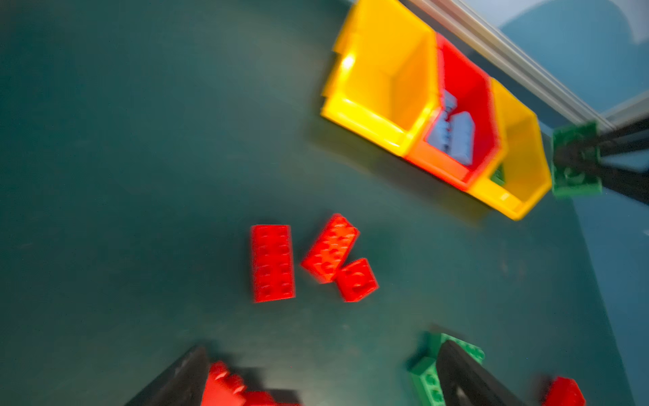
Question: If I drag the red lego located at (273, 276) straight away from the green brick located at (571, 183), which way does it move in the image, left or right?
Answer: Left

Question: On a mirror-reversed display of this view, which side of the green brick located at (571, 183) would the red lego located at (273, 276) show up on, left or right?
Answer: Right

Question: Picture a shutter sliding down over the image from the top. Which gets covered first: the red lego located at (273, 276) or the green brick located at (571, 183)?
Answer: The green brick

